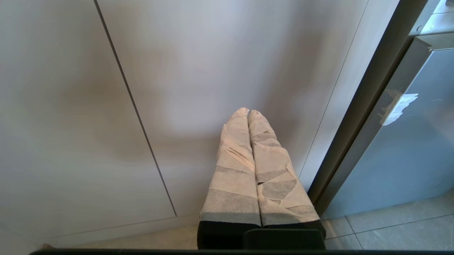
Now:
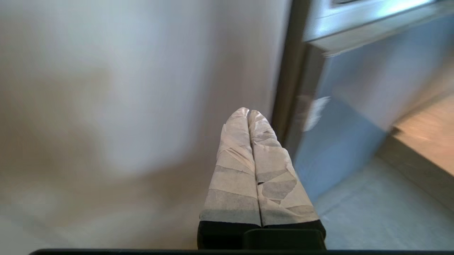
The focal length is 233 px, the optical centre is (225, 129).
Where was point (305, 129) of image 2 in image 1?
[386, 122]
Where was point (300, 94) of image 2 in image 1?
[389, 87]
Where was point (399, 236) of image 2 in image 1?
out of view
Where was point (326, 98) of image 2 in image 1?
[414, 95]
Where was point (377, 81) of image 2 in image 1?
out of view
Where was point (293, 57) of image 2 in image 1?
[391, 50]
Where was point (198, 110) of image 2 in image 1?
[291, 79]
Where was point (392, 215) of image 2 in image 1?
out of view
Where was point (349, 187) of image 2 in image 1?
[414, 212]
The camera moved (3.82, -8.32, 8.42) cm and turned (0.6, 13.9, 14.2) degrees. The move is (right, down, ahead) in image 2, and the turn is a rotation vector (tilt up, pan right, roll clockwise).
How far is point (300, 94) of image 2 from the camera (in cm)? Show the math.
Same point in image 1: (389, 87)
Lens distortion: small
Corrected for the turn = (389, 87) rotated by (-0.6, -13.9, -14.2) degrees = (303, 66)
Shift in y = 66 - 94 = -28 px
Pixels from centre = 66 - 129 = -63 px
Depth = (focal length · move down - pixels from centre · move ahead) / shift = (233 · (-8.32) - (-63) · 8.42) / (-28) = (-1938.56 - (-530.46)) / (-28) = -1408.1 / (-28) = 50.3 cm
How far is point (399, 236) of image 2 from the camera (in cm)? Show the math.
Same point in image 1: out of view, so can't triangulate
Depth ≈ 95.2 cm
